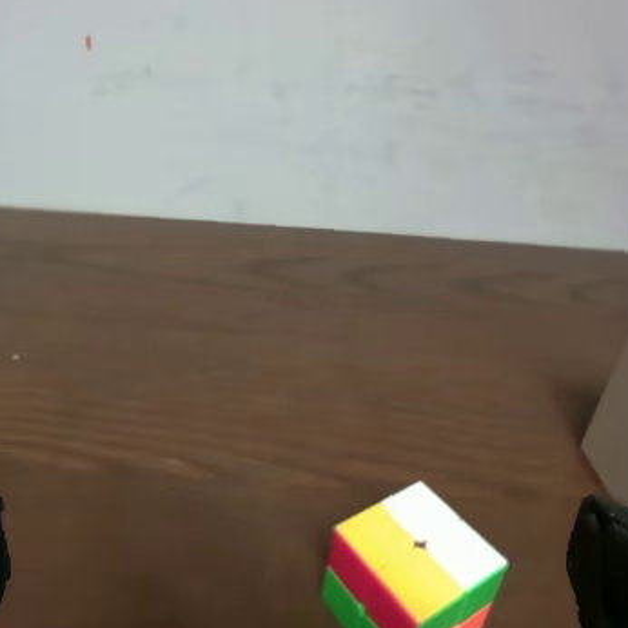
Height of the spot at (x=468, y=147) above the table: 0.098 m
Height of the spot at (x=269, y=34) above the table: 0.184 m
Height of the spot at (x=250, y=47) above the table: 0.172 m
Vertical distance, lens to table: 0.245 m
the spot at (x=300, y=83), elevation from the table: 0.145 m
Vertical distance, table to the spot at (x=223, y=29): 0.185 m
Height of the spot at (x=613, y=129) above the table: 0.124 m
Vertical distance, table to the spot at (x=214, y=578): 0.000 m
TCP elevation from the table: 0.166 m
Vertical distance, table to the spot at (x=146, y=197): 0.026 m
